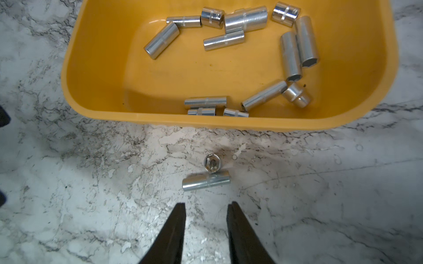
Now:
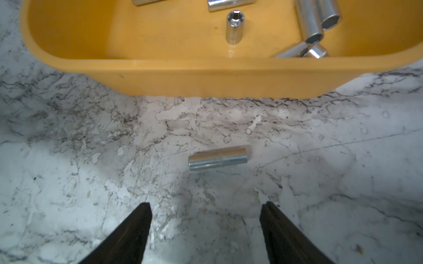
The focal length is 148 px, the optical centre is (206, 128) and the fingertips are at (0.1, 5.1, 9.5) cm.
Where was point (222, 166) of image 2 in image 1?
[211, 187]
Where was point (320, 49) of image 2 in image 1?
[297, 88]
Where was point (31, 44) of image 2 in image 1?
[69, 99]
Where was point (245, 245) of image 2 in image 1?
[226, 255]
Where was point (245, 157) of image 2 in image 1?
[230, 181]
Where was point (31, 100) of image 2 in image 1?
[64, 123]
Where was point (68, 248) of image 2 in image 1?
[88, 245]
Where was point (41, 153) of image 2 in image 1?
[71, 167]
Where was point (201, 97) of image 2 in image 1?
[194, 127]
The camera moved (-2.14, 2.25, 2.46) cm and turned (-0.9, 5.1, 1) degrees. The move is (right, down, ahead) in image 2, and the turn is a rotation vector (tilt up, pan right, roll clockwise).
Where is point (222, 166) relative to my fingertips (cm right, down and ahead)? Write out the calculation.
Same point in image 1: (211, 187)
Lens distortion: small
Corrected for the turn = (211, 187) rotated by (0.9, -5.1, -1) degrees = (199, 184)
Shift in x = 199 - 222 = -23 px
Pixels from centre = 199 - 206 = -7 px
Depth = (focal length · move right - pixels from centre · move ahead) / shift = (148 · (-2.14) - (-7) · 2.46) / (-23) = (-316.72 - (-17.22)) / (-23) = -299.5 / (-23) = 13.0 cm
Right of the camera ≈ 1.4 cm
Down from the camera ≈ 3.1 cm
Offset = (right, down, depth) - fingertips = (1.4, 3.1, 13.0) - (0.1, 5.1, 9.5) = (1.3, -2.0, 3.5) cm
If I closed now, would that point be between the fingertips? no
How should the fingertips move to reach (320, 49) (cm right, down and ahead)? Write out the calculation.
Same point in image 1: (297, 88)
Lens distortion: small
Corrected for the turn = (297, 88) rotated by (0.9, -5.1, -1) degrees = (279, 86)
Shift in x = 279 - 320 = -41 px
Pixels from centre = 279 - 206 = 73 px
Depth = (focal length · move right - pixels from centre · move ahead) / shift = (148 · (-2.14) - 73 · 2.46) / (-41) = (-316.72 - 179.58) / (-41) = -496.3 / (-41) = 12.1 cm
Right of the camera ≈ 9.3 cm
Down from the camera ≈ -6.1 cm
Offset = (right, down, depth) - fingertips = (9.3, -6.1, 12.1) - (0.1, 5.1, 9.5) = (9.2, -11.2, 2.6) cm
If I closed now, would that point be between the fingertips? no
